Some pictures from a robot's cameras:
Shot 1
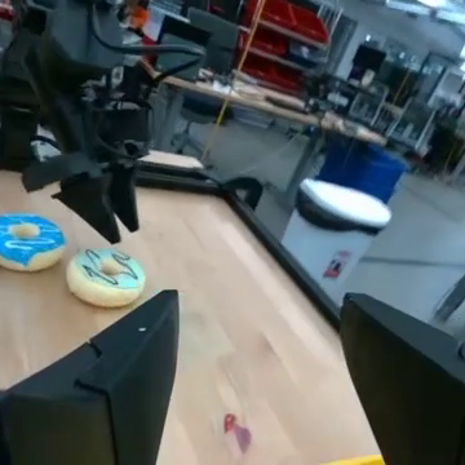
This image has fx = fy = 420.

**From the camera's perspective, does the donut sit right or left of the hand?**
left

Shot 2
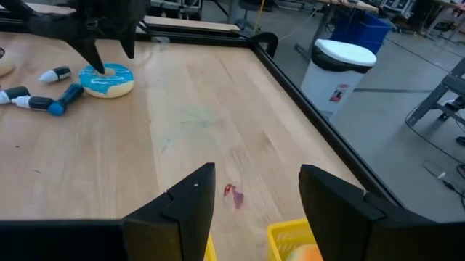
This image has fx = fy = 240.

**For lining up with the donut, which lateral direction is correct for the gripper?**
left

